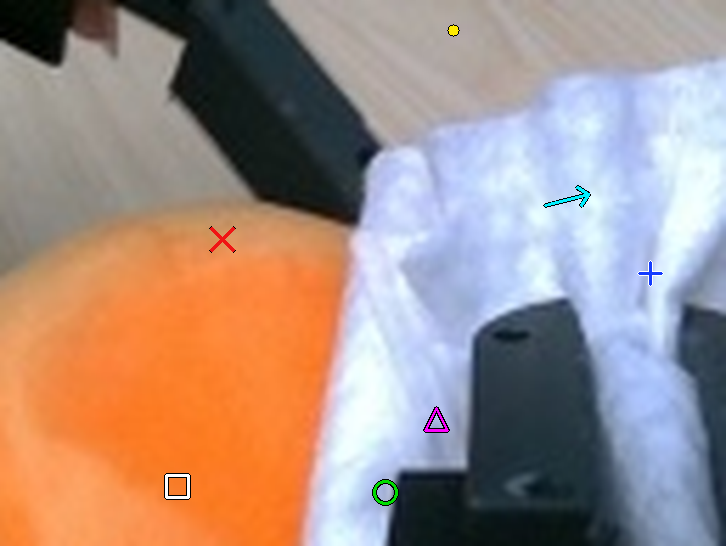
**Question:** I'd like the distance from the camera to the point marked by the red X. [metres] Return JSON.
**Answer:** {"answer_m": 0.128}

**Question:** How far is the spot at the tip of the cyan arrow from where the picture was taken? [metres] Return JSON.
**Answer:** {"answer_m": 0.122}

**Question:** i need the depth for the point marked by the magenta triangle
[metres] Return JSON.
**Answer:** {"answer_m": 0.098}

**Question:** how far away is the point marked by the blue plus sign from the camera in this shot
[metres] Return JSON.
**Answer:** {"answer_m": 0.114}

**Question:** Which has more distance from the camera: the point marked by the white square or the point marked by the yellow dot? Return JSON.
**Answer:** {"answer": "point marked by the yellow dot"}

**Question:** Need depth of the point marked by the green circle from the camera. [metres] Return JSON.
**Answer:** {"answer_m": 0.094}

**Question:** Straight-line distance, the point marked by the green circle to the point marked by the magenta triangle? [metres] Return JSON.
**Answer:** {"answer_m": 0.008}

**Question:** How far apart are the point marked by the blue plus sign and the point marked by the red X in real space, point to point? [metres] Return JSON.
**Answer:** {"answer_m": 0.044}

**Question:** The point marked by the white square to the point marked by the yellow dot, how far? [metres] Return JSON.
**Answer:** {"answer_m": 0.294}

